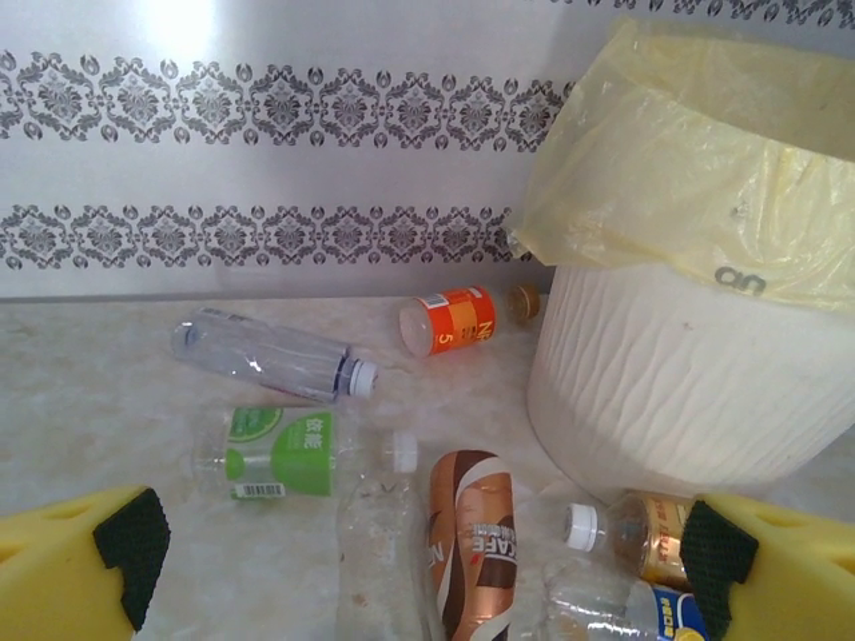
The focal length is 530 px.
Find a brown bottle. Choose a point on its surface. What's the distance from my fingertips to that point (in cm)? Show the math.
Where the fingertips would meet: at (423, 516), depth ≈ 9.4 cm
Brown bottle: at (639, 530), depth ≈ 34.8 cm
Ahead = object depth - fingertip depth = 34.8 - 9.4 = 25.4 cm
Right of the fingertips ≈ 14.6 cm
Down from the fingertips ≈ 10.3 cm
Distance = √(ahead² + right² + down²) = √(25.4² + 14.6² + 10.3²) = 31.1 cm
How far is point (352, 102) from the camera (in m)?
0.474
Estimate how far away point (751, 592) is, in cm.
7.7
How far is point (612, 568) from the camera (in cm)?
35.2
